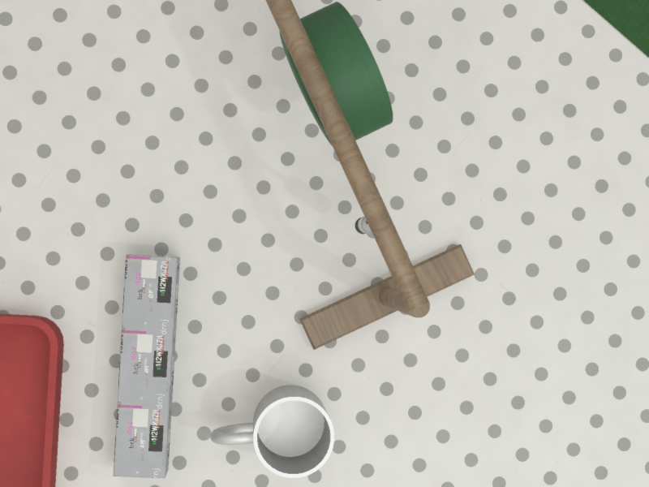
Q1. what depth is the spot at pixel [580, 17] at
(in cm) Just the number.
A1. 94.1

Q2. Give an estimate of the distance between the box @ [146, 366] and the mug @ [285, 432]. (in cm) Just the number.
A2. 14.0

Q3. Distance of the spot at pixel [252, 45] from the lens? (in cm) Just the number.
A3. 91.9

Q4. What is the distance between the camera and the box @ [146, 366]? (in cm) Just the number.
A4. 87.2

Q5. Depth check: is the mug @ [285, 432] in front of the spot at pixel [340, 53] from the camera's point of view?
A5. nope

